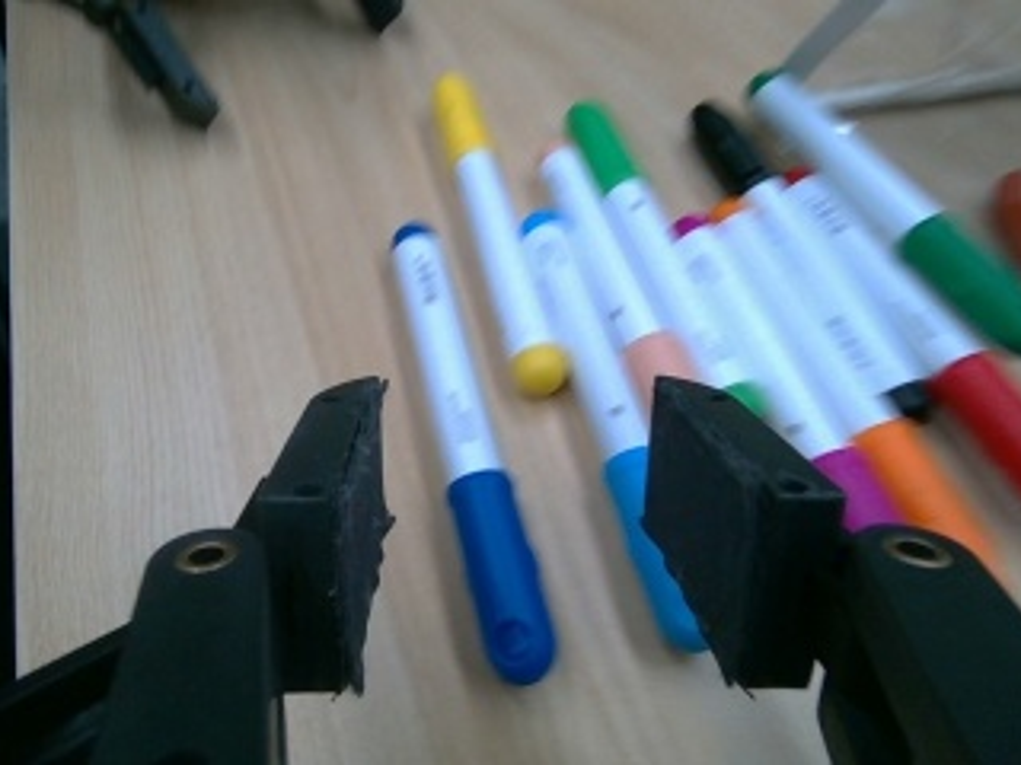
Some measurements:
Looking at the picture, what's the actual width of the blue-capped marker located at (499, 556)?
=> 0.5 inches
Distance from camera: which is greater, the yellow cap located at (451, 97) or the blue-capped marker located at (499, 556)?
[1] the yellow cap
[2] the blue-capped marker
=> 1
Let me check the distance from the yellow cap located at (451, 97) to the blue-capped marker located at (499, 556).
[1] 6.6 inches
[2] 9.9 inches
=> 1
